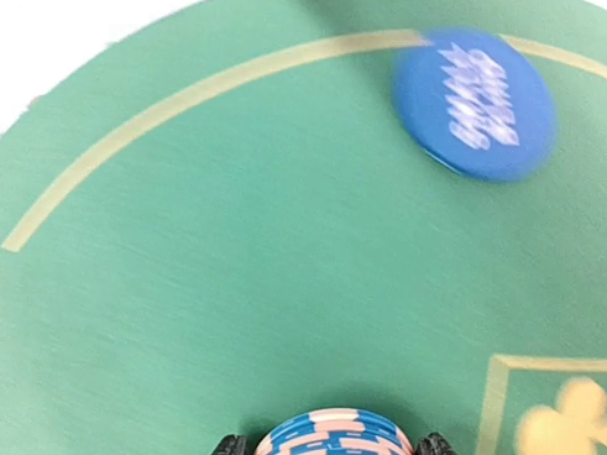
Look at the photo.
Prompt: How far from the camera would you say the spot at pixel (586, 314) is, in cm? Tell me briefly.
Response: Depth: 9.9 cm.

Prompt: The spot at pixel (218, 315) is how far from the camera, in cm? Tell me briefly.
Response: Estimated at 10.3 cm.

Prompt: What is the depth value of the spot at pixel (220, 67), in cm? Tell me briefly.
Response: Around 11.7 cm.

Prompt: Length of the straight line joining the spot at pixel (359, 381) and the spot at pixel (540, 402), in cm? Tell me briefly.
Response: Roughly 5.2 cm.

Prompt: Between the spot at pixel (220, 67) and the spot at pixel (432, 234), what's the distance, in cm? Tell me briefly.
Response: Approximately 7.7 cm.

